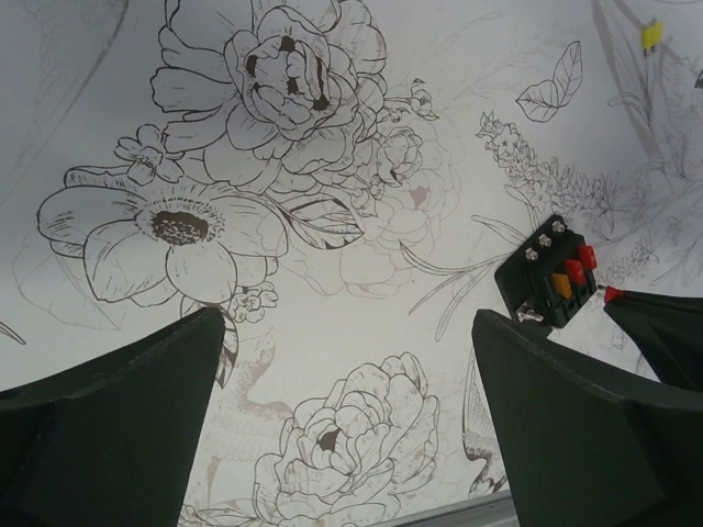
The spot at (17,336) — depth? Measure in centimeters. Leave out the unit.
16.6
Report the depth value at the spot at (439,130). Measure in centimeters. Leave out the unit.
24.2
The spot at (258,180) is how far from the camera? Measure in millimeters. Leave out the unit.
198
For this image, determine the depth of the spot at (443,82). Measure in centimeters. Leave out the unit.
23.5
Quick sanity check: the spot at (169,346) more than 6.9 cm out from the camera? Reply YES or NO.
YES
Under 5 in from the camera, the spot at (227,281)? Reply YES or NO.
NO
